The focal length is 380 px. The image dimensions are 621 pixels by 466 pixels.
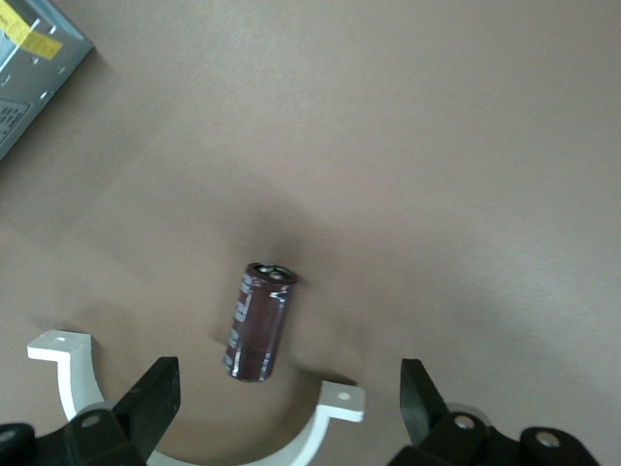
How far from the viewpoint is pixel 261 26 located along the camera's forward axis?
0.650 feet

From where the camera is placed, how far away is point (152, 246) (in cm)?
22.5

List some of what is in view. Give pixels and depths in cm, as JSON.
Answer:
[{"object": "dark brown electrolytic capacitor", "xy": [259, 320], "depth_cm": 20.3}, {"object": "white C-shaped clamp", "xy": [336, 408], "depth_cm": 21.0}]

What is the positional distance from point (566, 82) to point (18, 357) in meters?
0.367

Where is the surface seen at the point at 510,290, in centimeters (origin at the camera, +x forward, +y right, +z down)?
(21.8, 11.5, 3.1)

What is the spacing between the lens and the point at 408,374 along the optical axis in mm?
137

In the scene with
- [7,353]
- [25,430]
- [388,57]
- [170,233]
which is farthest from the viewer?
[7,353]

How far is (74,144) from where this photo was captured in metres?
0.216

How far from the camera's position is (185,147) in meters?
0.213

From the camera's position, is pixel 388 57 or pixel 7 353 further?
pixel 7 353

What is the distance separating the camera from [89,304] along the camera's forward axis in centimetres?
23.5

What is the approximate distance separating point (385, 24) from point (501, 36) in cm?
6.0

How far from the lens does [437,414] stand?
0.375ft

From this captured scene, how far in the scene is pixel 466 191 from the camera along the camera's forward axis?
208mm

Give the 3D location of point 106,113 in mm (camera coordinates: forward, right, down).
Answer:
(212, -118, -70)
